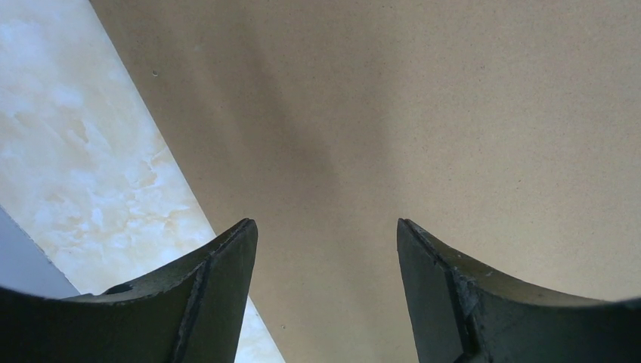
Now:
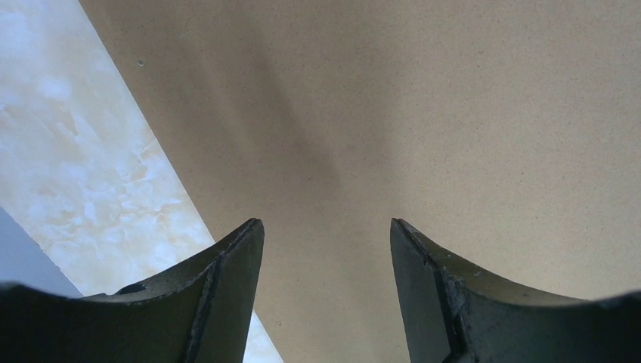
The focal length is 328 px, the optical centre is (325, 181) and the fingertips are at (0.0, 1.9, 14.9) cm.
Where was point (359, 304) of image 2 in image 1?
[362, 306]
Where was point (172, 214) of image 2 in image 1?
[180, 220]
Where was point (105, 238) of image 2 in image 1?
[111, 244]
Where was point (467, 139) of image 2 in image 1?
[468, 148]
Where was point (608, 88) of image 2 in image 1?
[599, 101]
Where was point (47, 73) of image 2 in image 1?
[60, 82]
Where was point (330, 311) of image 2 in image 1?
[334, 314]
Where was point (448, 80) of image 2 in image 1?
[451, 93]
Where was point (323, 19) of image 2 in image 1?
[334, 34]
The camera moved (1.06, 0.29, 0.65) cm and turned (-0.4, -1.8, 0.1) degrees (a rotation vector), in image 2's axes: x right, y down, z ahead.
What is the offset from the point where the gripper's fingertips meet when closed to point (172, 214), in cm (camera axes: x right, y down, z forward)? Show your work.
Match in image 1: (180, 220)
Lens distortion: small
With the camera's turn undone = (180, 220) rotated by (0.4, 1.8, -0.1) degrees = (192, 217)
Shift in x = 192 - 172 = 20 px
Pixels from centre = 192 - 325 = -133 px
Depth = (focal length · move right - pixels from centre · move ahead) / shift = (328 · 1.06 - (-133) · 0.65) / 20 = (347.68 - (-86.45)) / 20 = 434.13 / 20 = 21.7 cm
Right of the camera = (x - centre x) · depth / focal length = (172 - 325) · 21.7 / 328 = -10.1 cm
Down from the camera = (y - centre y) · depth / focal length = (214 - 181) · 21.7 / 328 = 2.2 cm
From the fingertips = (right, down, depth) - fingertips = (-10.1, 2.2, 21.7) - (0.0, 1.9, 14.9) = (-10.1, 0.3, 6.8) cm
Between the fingers? no
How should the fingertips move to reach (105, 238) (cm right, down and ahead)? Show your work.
Match in image 1: (111, 244)
Lens distortion: small
With the camera's turn undone = (111, 244) rotated by (0.4, 1.8, -0.1) degrees = (126, 241)
Shift in x = 126 - 105 = 21 px
Pixels from centre = 126 - 325 = -199 px
Depth = (focal length · move right - pixels from centre · move ahead) / shift = (328 · 1.06 - (-199) · 0.65) / 21 = (347.68 - (-129.35)) / 21 = 477.03 / 21 = 22.7 cm
Right of the camera ≈ -15.5 cm
Down from the camera ≈ 4.0 cm
From the fingertips = (right, down, depth) - fingertips = (-15.5, 4.0, 22.7) - (0.0, 1.9, 14.9) = (-15.5, 2.1, 7.8) cm
Between the fingers? no
